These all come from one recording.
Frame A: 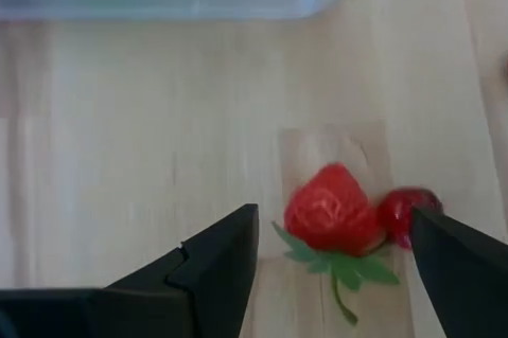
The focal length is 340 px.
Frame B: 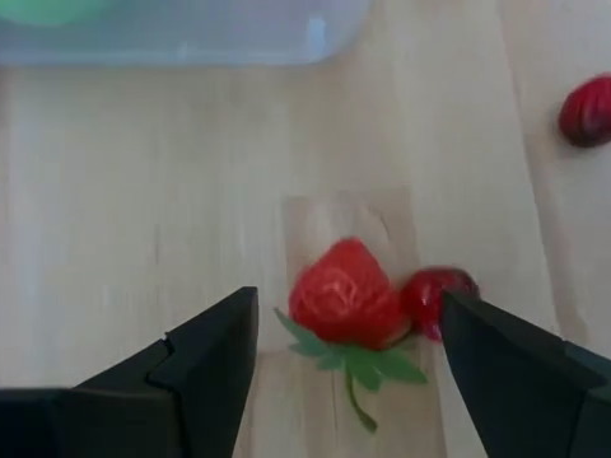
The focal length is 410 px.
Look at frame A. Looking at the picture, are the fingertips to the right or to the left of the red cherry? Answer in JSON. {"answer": "left"}
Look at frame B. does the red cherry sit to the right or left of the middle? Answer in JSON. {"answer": "right"}
